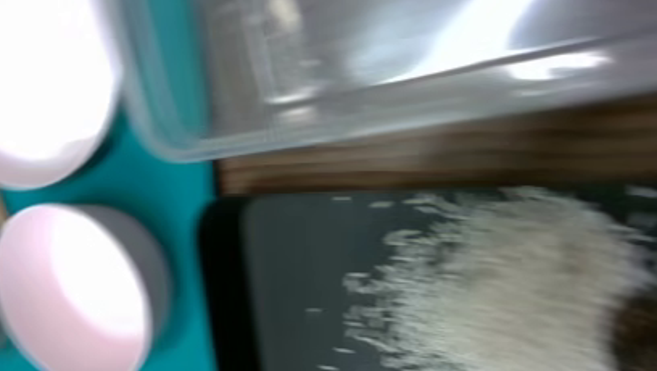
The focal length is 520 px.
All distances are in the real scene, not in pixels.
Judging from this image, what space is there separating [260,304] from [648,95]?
215 mm

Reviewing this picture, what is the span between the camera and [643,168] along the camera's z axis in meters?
0.241

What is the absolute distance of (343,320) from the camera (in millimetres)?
295

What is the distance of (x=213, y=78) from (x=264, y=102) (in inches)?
1.26

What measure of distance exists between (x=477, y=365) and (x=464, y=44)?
160 millimetres

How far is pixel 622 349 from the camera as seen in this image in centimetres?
24.0

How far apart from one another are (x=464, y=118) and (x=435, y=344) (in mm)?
118

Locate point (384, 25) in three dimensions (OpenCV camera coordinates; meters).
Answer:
(0.025, -0.074, 0.256)

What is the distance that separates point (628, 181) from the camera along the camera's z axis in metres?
0.243

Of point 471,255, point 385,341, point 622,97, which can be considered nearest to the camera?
point 622,97

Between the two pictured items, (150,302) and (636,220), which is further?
(150,302)

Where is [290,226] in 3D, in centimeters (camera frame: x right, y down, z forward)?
(-2.2, 2.3, 29.3)

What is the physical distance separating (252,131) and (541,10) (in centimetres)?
14.6

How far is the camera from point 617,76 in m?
0.236

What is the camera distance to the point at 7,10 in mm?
319

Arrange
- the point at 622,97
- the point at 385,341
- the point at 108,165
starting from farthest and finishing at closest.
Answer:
the point at 108,165 > the point at 385,341 > the point at 622,97

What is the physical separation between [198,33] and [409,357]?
0.209m

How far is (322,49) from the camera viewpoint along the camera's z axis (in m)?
0.265

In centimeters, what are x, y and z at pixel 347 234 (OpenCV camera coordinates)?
(0.9, 2.7, 28.5)

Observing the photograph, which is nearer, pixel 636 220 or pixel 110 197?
pixel 636 220

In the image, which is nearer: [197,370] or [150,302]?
[150,302]

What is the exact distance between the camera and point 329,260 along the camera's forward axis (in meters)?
0.290

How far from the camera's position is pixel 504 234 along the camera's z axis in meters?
0.261
